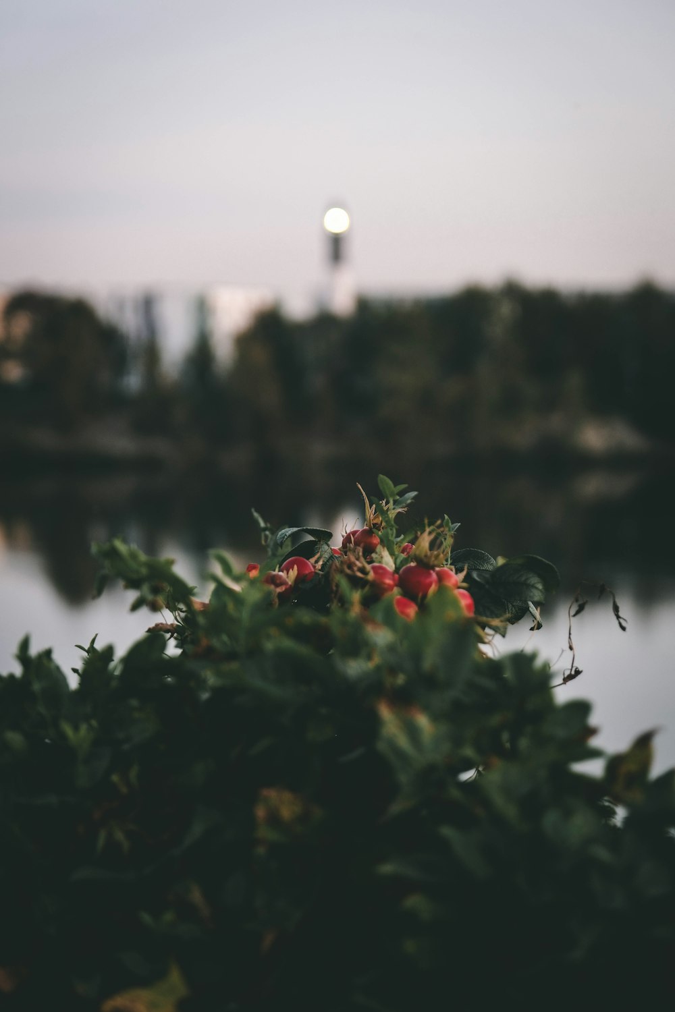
the green leaf at (x=512, y=584) or the surface at (x=406, y=694) nearer camera: The surface at (x=406, y=694)
sensor-to-cluster of red berries distance: 98.9 cm
3D distance between the green leaf at (x=512, y=584) and the cluster of red berries at (x=373, y=572): 10.5 cm
the surface at (x=359, y=799) depth value: 88.0 cm
Euclidean the surface at (x=359, y=799)–the surface at (x=17, y=767): 22.1 cm
